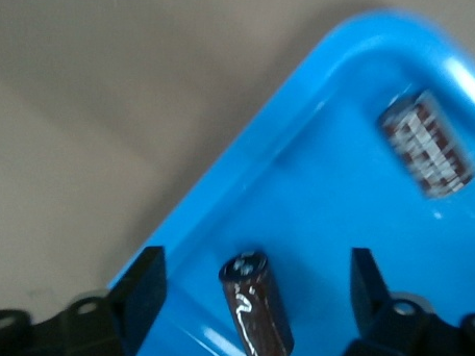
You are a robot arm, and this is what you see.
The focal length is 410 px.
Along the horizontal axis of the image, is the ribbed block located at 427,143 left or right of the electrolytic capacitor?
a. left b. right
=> b.
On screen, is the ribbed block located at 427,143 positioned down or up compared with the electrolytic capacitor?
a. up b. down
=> a.
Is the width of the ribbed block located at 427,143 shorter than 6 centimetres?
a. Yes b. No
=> a.
